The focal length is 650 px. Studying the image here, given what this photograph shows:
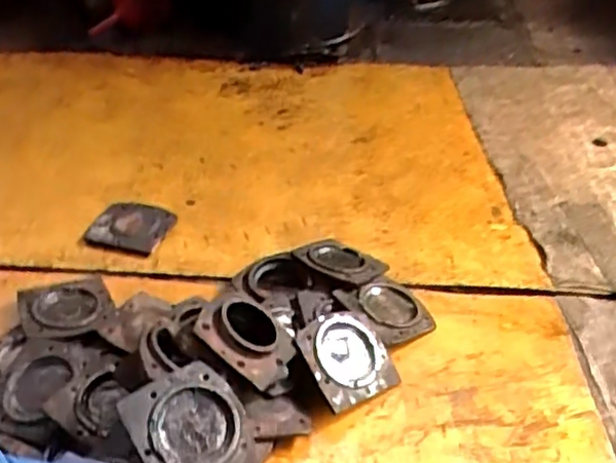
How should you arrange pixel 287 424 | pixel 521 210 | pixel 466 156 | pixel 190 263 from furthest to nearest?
pixel 466 156
pixel 521 210
pixel 190 263
pixel 287 424

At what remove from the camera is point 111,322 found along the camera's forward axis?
1.338 metres

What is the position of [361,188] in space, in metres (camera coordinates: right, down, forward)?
(0.171, -0.137, 2.056)

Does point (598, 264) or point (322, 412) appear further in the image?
point (598, 264)

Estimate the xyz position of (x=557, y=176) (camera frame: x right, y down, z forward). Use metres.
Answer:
(0.780, -0.173, 2.016)

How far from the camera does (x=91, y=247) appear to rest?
1695mm

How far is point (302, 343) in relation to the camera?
1155 mm

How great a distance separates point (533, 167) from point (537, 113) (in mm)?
339

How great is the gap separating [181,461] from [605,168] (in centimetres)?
167.4

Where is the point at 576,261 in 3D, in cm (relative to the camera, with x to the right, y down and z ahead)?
(63.4, 7.0, 152.5)

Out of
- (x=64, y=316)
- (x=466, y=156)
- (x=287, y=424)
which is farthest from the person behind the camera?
(x=466, y=156)

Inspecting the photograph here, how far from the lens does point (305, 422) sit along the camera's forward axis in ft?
3.463

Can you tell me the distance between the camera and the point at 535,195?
1.859 meters

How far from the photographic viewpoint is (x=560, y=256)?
1556mm

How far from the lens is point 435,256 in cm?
161.0

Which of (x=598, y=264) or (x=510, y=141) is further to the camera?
(x=510, y=141)

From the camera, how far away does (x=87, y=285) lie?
1459 mm

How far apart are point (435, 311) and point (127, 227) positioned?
2.881 ft

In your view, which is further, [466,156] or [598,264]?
[466,156]

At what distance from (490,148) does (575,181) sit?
451 mm

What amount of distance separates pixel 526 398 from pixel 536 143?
1.308 meters

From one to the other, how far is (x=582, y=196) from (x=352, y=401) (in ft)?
3.507

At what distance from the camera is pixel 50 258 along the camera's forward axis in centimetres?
162.9
